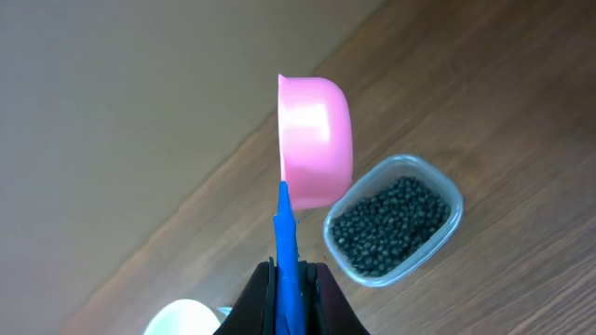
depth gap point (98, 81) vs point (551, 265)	0.107 metres
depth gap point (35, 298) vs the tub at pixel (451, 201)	0.278 metres
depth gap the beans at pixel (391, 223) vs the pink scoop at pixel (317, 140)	0.246 metres
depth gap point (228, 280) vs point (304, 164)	0.390 metres
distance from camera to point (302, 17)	0.535 metres
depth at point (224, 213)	0.588 metres
